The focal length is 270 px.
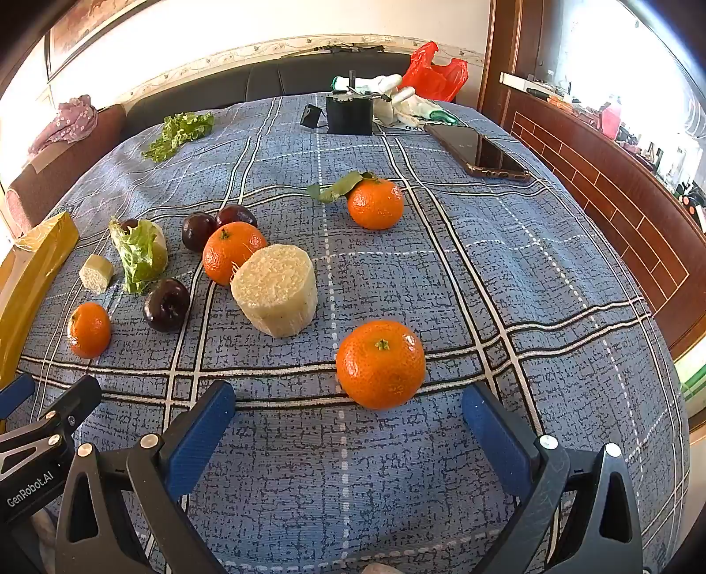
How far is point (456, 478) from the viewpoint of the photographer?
0.287 ft

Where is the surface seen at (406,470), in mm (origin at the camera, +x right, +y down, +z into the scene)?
(23, 66, 91)

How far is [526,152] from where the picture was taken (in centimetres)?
28.0

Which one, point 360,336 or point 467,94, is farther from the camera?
point 467,94

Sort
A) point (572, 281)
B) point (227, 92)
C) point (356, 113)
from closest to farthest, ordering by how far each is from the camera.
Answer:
point (572, 281) < point (356, 113) < point (227, 92)

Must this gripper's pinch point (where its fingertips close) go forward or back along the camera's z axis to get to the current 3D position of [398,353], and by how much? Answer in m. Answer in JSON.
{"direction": "back", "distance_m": 0.033}

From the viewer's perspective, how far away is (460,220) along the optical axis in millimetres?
179

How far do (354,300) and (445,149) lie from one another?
0.239 metres

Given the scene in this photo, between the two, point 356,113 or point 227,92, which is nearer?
point 356,113

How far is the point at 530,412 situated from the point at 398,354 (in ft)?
0.225

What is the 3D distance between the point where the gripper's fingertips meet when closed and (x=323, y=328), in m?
0.029

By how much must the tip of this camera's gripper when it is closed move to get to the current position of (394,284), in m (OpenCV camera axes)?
(0.024, -0.048, 0.019)

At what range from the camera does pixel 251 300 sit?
0.108 meters

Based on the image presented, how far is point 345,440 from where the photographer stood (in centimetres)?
10.0

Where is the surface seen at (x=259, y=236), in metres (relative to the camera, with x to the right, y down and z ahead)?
(-0.050, -0.038, 0.142)

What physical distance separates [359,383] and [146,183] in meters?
0.347

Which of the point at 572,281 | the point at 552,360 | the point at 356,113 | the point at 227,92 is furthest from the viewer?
the point at 227,92

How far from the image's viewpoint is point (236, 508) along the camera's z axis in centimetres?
8.0

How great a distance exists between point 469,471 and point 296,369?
3.53 inches

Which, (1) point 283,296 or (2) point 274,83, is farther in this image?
(2) point 274,83

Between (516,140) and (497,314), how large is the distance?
0.362m

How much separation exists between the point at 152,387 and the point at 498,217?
266mm

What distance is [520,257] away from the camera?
0.162 m

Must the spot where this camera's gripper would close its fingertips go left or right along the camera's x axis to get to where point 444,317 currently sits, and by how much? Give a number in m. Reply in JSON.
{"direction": "right", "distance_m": 0.049}

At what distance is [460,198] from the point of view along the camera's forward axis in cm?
20.2

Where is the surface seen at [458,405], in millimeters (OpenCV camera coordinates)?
(49, 45, 107)

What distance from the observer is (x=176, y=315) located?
0.411ft
